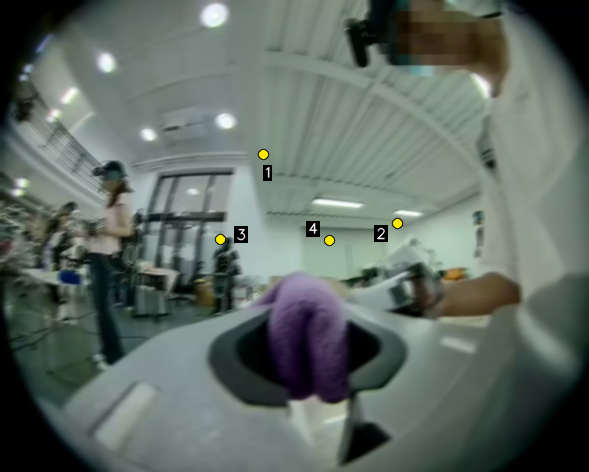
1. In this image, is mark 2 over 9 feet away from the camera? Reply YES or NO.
YES
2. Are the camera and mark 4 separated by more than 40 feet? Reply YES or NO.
NO
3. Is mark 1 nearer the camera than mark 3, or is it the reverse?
Closer: mark 1
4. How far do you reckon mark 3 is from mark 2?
I'd say 23.8 feet.
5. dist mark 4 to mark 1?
It's about 12.0 feet.
